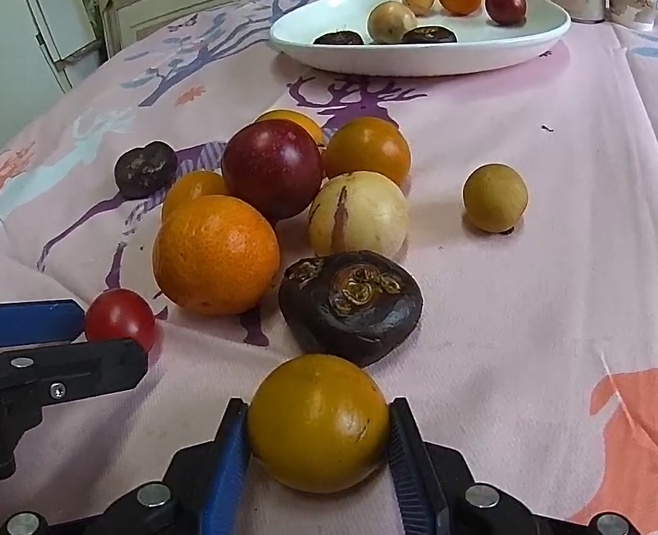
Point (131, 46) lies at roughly 61.1 centimeters from the camera.
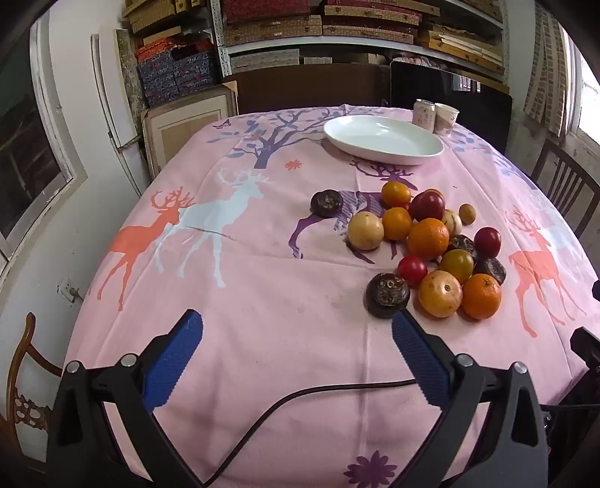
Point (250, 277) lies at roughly 22.7 centimeters from the camera.
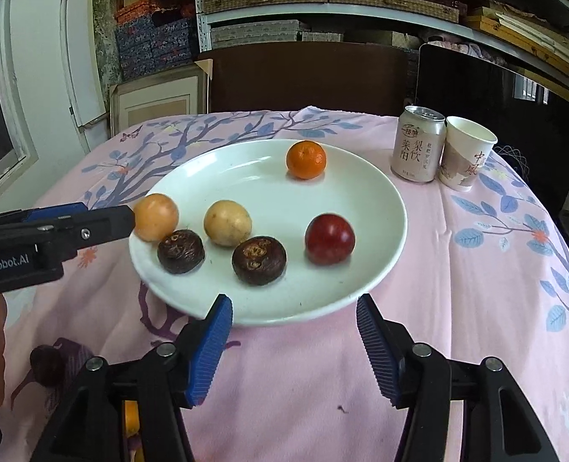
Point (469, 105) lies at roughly 72.0 centimeters from the camera.
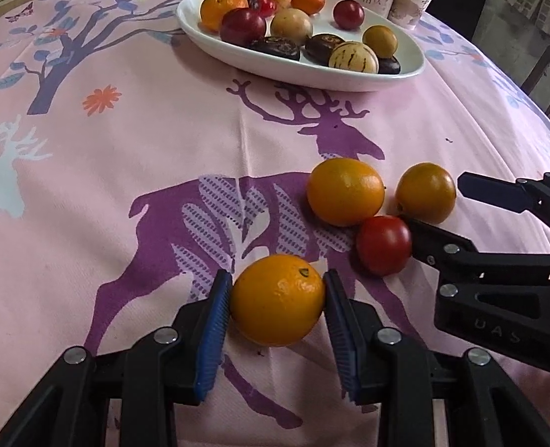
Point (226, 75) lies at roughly 22.1 centimeters from the camera.
